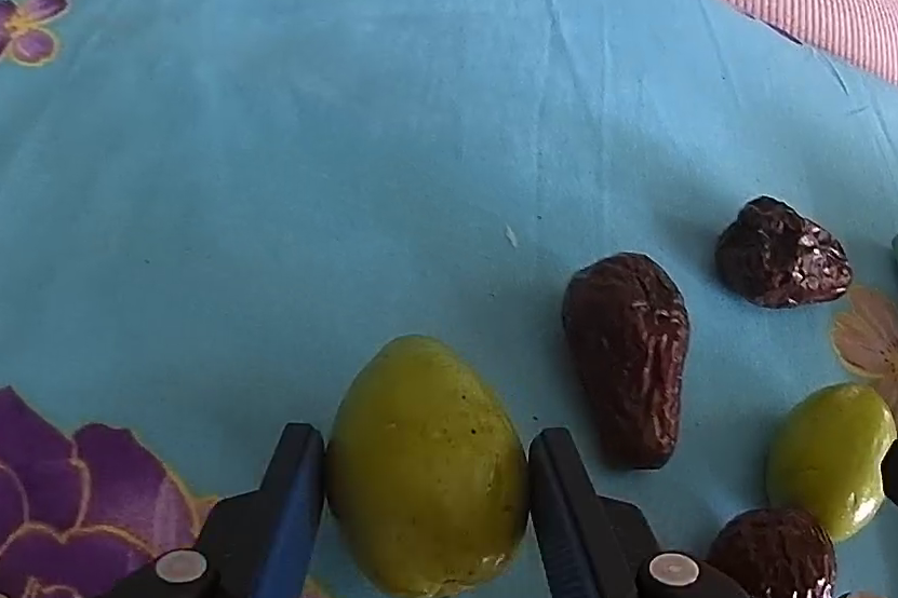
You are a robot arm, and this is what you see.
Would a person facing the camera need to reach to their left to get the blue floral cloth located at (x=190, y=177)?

No.

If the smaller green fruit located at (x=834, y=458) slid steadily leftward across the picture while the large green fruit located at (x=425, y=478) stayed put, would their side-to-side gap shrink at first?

Yes.

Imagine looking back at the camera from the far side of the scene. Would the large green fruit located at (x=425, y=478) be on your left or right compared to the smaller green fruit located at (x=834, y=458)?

Right.

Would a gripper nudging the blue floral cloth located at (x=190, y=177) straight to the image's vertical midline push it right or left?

Right.

